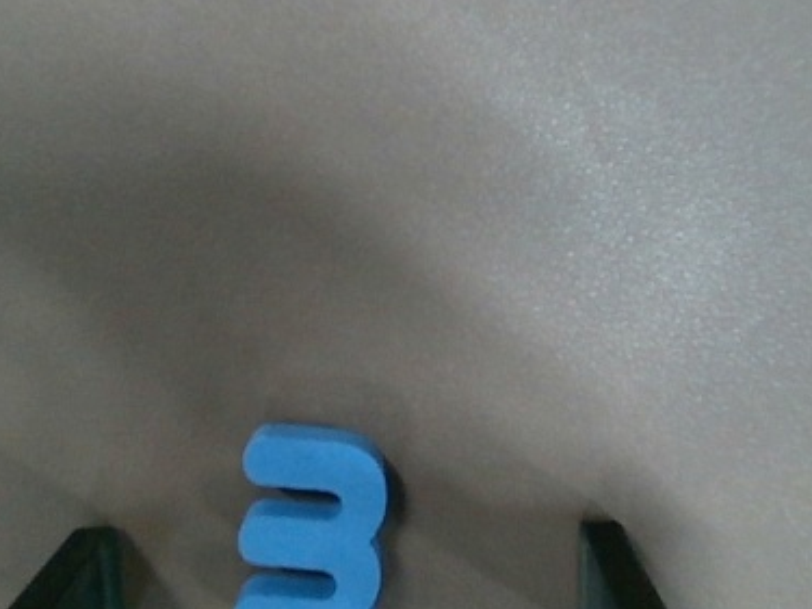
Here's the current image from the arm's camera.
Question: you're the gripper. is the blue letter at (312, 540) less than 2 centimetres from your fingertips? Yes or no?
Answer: No

